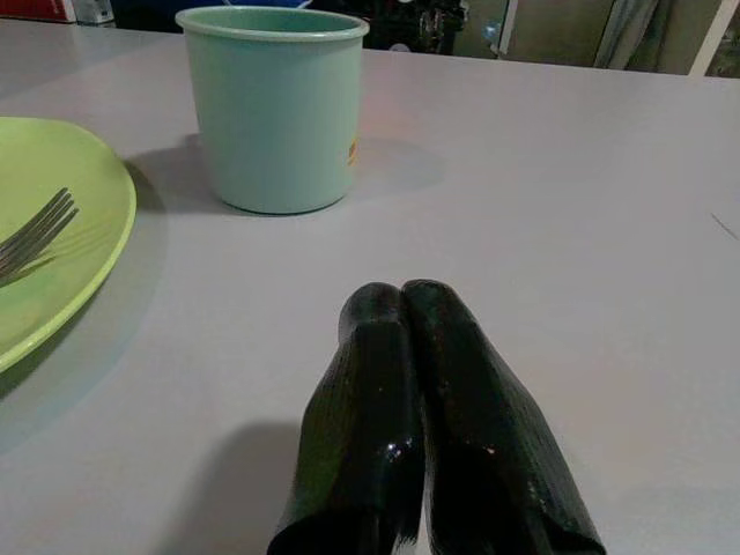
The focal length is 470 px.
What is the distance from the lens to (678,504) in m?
0.12

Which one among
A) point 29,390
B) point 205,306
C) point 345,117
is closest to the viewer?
point 29,390

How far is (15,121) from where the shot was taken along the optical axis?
9.89 inches

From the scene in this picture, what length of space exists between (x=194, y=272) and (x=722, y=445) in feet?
0.61

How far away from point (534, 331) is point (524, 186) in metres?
0.12

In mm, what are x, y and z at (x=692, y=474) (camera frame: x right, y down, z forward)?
(87, 55, 123)

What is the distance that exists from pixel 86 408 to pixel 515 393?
0.12 metres

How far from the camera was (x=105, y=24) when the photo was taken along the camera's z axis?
2.333ft

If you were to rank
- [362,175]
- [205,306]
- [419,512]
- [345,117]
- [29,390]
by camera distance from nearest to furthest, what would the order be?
[419,512]
[29,390]
[205,306]
[345,117]
[362,175]

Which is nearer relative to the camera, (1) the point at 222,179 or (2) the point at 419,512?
(2) the point at 419,512

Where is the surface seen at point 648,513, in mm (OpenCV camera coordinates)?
(69, 60, 114)

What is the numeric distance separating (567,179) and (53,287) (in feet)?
0.87

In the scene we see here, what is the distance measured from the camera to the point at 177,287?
0.17m

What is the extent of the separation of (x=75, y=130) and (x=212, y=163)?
0.09 metres

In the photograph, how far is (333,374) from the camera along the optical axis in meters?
0.07

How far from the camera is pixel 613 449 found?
5.08 inches

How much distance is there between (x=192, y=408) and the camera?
0.13m

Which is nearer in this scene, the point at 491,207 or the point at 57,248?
the point at 57,248

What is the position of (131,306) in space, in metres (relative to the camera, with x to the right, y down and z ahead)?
(-0.085, 0.013, 0.165)

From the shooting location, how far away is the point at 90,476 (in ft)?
0.37

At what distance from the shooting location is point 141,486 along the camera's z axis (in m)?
0.11

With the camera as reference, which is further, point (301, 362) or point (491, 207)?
point (491, 207)
